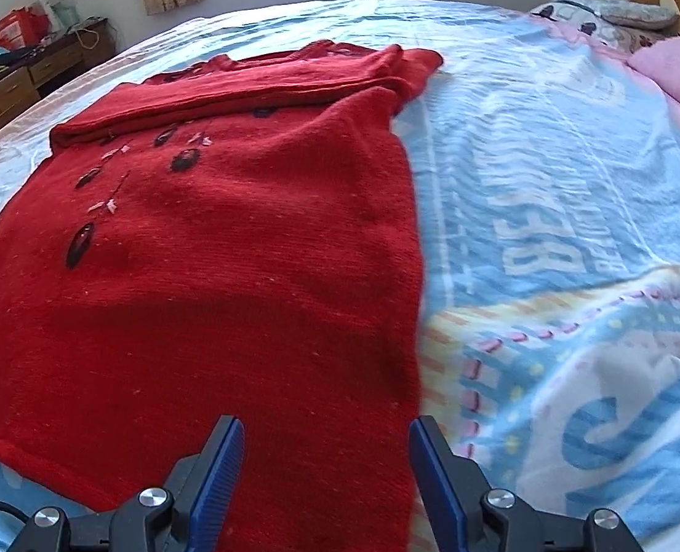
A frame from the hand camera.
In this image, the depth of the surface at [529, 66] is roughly fifteen inches.
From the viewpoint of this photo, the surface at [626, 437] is four inches away.
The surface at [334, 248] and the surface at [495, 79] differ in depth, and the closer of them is the surface at [334, 248].
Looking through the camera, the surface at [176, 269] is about seven inches away.
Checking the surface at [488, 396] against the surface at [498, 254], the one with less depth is the surface at [488, 396].
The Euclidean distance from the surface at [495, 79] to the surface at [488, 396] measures thirteen inches.
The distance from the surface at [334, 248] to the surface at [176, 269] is three inches.
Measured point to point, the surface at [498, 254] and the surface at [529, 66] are fifteen inches apart.
